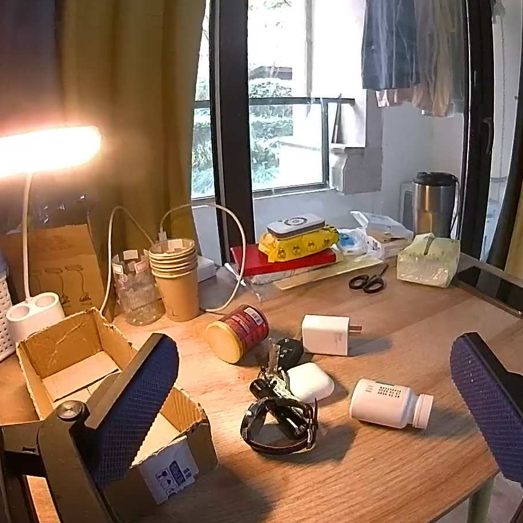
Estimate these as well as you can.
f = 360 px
Which of the yellow pack seen at (296, 249) or the black watch survives longer if the picture is cropped downward from its top?
[A] the black watch [B] the yellow pack
A
For an observer opposite the camera and looking at it, does the black watch appear to the left of the tissue pack seen at (427, 260)?
[A] yes [B] no
B
Someone behind the camera is looking at the yellow pack seen at (296, 249). Which way should they turn their head to see the tissue pack seen at (427, 260), left or right?
[A] right [B] left
A
From the camera's view, which side of the tablet faces away from the yellow pack seen at (296, 249), right or left, so a sideways reach there won't hit the yellow pack seen at (296, 249)?
[A] left [B] right
B
If a push sent the white pill bottle seen at (390, 403) sliding toward the lit desk lamp, which direction would it head from the camera's viewpoint, left or right?
[A] right [B] left
B
Viewed from the camera, which direction does the white charger move if it trades places with the tablet: right or left?
[A] right [B] left
A
